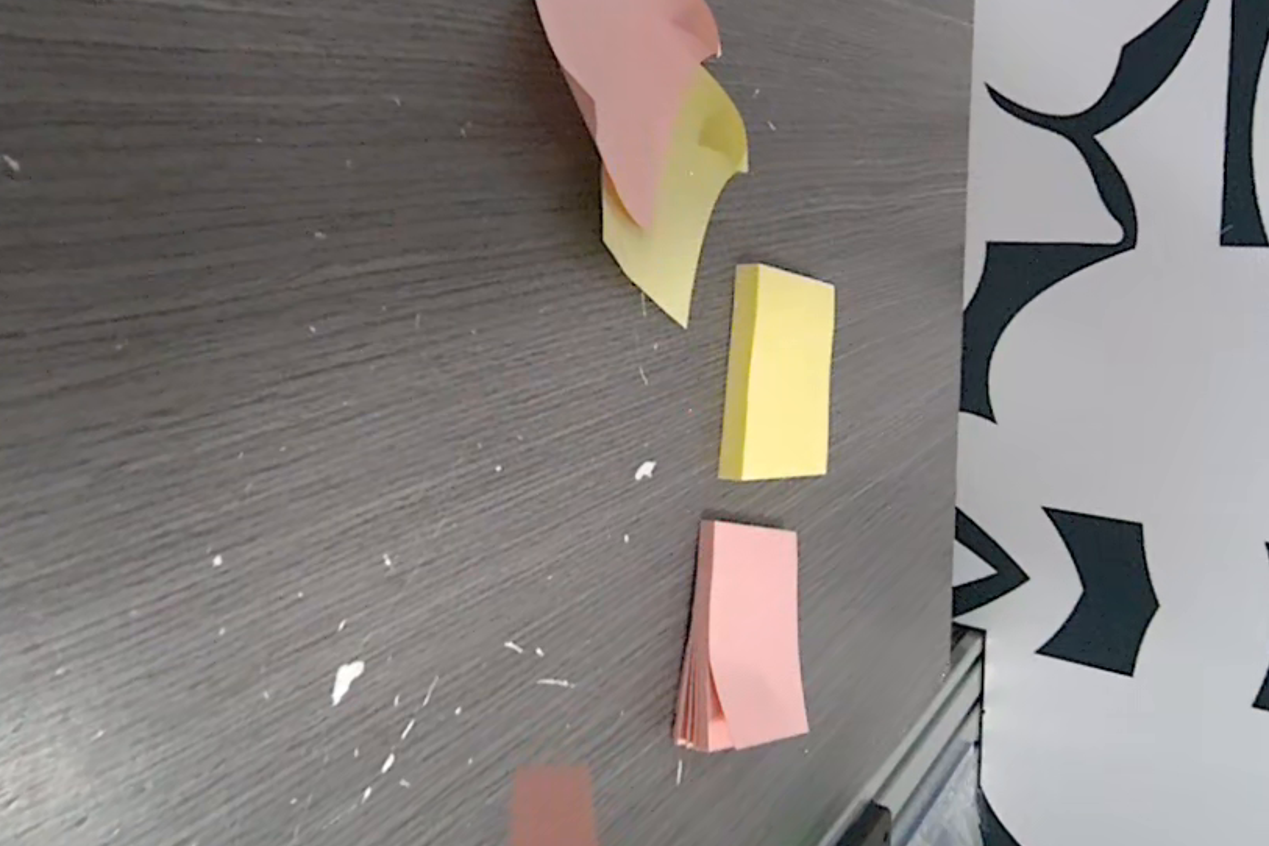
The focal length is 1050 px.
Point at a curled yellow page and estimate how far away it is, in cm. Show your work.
Location: (654, 248)
Edge pixels: (632, 281), (710, 75)
Size in the image = √((710 - 632)² + (281 - 75)²) = 220 px
Actual size ≈ 6.9 cm
Depth = focal length × actual size / size in the image = 1050 × 6.9 / 220 = 32.9 cm
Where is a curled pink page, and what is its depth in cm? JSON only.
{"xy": [623, 14], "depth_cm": 30.2}
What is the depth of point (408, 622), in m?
0.262
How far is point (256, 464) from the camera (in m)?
0.220
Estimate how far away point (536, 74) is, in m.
0.286
